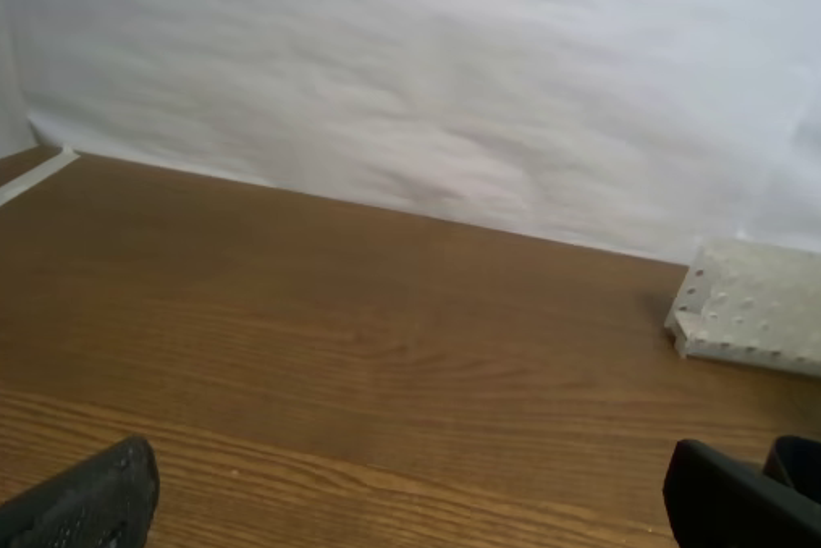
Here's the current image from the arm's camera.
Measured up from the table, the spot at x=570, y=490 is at 0 centimeters.
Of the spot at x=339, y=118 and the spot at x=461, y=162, the spot at x=339, y=118 is higher.
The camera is 25 centimeters above the table.
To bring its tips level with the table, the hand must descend 17 centimeters.
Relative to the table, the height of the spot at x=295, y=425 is 0 centimeters.
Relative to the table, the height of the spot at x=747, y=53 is 23 centimeters.
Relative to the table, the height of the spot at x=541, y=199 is 5 centimeters.
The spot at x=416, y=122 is 11 centimeters above the table.
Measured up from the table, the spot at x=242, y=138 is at 6 centimeters.
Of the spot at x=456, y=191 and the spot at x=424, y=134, the spot at x=424, y=134 is higher.
